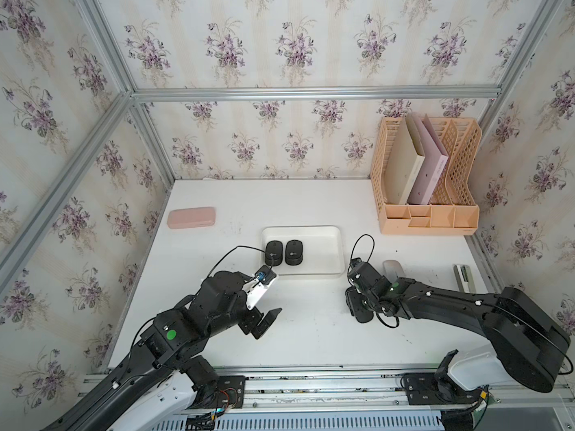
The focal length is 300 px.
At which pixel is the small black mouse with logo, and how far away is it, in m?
(274, 252), 0.979 m
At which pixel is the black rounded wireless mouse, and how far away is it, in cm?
(293, 251), 97.0 cm
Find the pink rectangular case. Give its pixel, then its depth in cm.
(197, 217), 107.9 cm
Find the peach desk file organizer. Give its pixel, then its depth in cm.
(452, 209), 102.4 cm
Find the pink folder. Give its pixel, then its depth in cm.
(436, 156), 89.4 cm
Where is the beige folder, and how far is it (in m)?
(404, 154), 1.025 m
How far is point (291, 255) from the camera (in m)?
0.961
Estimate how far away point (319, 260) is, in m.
0.981
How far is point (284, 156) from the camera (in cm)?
118.9
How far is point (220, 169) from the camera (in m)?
1.230
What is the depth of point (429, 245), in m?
1.028
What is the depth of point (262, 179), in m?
1.263
